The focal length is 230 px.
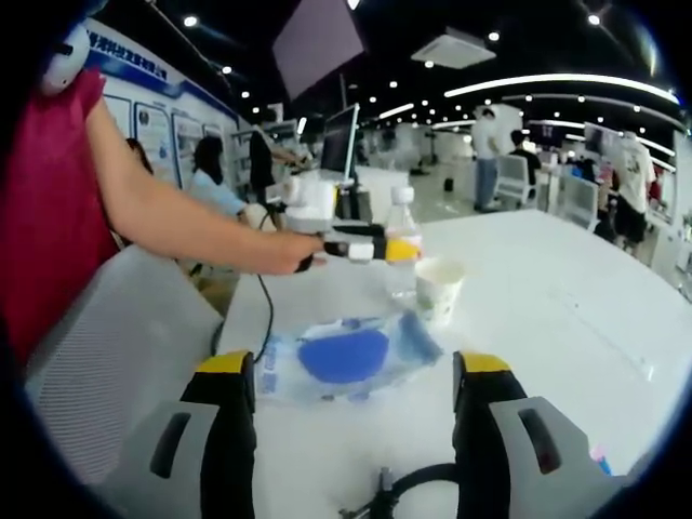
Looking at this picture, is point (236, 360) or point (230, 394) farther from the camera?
point (236, 360)

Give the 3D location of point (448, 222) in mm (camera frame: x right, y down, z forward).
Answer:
(321, -108, 704)

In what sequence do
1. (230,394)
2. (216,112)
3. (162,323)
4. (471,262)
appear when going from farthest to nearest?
(216,112) > (471,262) > (162,323) > (230,394)

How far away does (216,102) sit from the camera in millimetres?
2822

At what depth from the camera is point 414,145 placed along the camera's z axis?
4.715 m

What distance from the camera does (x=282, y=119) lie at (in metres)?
4.094

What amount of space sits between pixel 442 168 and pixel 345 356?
521.9cm

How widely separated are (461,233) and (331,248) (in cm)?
46.1

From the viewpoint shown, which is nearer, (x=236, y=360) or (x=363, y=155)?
(x=236, y=360)

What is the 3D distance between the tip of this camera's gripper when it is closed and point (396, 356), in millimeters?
144

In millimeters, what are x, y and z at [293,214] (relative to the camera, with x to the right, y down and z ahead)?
(-76, -54, 295)

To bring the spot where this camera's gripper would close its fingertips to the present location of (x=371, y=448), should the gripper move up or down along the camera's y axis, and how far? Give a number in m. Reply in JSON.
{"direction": "down", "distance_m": 0.124}

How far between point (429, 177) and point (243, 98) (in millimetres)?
4441

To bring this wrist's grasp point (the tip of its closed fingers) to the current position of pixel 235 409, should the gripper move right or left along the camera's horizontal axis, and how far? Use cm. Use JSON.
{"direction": "left", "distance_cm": 5.3}

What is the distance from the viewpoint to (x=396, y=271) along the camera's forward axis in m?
0.451

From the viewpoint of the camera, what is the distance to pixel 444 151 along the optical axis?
4593mm

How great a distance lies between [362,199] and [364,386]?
1926 mm

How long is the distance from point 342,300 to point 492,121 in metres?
3.629

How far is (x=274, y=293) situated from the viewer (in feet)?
1.357

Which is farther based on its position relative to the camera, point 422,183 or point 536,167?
point 422,183

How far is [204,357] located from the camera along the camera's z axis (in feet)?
0.849

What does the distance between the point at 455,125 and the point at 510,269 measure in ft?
17.797

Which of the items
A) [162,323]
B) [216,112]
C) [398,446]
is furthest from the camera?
[216,112]

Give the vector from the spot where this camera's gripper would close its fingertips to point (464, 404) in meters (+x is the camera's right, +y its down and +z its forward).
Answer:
(0.036, 0.007, -0.056)

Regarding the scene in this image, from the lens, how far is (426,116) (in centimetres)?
442.3

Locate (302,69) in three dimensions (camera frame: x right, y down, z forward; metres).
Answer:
(-0.188, -0.717, 0.658)

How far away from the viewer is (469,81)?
322.6 cm
